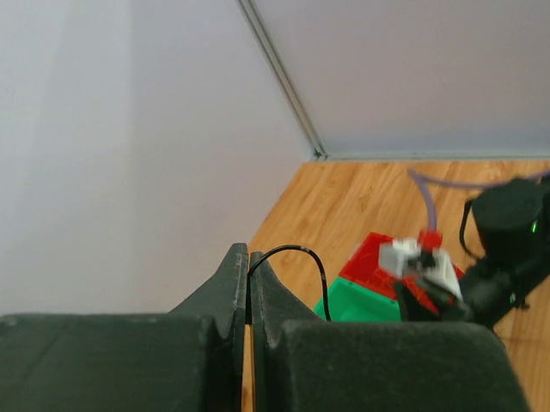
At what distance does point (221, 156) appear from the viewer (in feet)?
3.117

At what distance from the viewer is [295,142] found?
116.7 cm

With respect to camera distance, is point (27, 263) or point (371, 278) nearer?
point (27, 263)

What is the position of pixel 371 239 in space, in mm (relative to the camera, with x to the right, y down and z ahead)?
(192, 67, 759)

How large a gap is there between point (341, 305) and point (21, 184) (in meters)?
0.630

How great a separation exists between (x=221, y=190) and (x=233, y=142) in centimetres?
13.0

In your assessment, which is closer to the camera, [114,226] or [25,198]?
[25,198]

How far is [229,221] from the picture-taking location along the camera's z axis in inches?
38.81

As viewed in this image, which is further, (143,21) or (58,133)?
(143,21)

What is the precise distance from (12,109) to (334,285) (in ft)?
2.147

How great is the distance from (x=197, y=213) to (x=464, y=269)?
1.923 ft

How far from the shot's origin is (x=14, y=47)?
595mm

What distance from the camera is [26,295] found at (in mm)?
631

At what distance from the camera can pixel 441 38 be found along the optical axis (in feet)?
2.633

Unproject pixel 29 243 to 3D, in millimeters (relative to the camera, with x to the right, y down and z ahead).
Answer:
(-439, 67, 631)

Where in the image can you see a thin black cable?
(301,247)

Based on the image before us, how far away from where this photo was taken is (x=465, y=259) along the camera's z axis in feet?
2.362

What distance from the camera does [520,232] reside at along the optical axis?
13.55 inches
